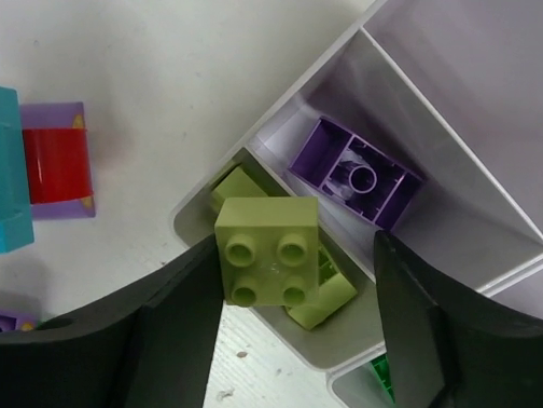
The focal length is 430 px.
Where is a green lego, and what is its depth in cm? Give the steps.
Location: (266, 236)
Opposite edges: (267, 198), (267, 304)
Size in the image = 304 - 198 = 106 px
Actual size ~ 3.4 cm
Distance from the camera = focal length * actual size / size in the image = 430 * 3.4 / 106 = 13.8 cm
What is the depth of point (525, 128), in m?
0.185
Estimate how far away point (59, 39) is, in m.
0.223
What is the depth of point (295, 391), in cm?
25.7
